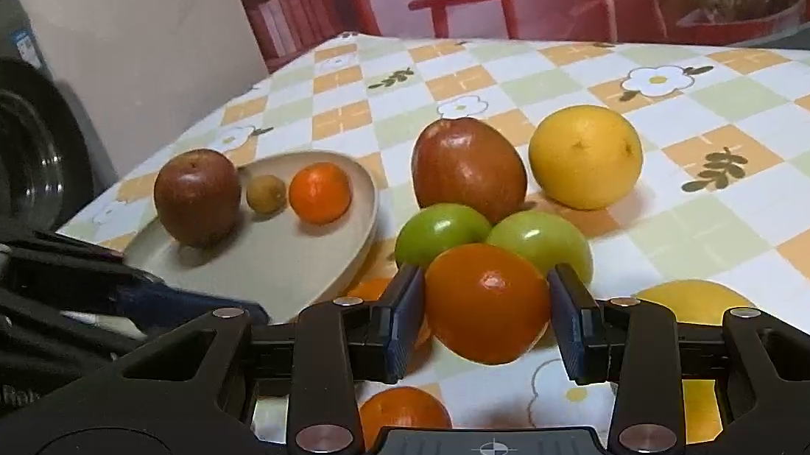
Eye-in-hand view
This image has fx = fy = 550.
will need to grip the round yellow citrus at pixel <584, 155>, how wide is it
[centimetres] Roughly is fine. 6 cm or so.
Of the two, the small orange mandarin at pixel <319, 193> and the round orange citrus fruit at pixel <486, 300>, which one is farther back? The small orange mandarin lies farther out.
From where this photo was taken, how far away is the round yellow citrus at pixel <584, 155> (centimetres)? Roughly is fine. About 26 cm from the camera.
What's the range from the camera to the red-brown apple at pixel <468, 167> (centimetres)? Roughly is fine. It's roughly 28 cm from the lens.
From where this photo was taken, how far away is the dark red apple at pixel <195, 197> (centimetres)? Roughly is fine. About 31 cm from the camera.
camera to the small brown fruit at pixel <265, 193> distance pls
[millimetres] 351 mm, roughly.
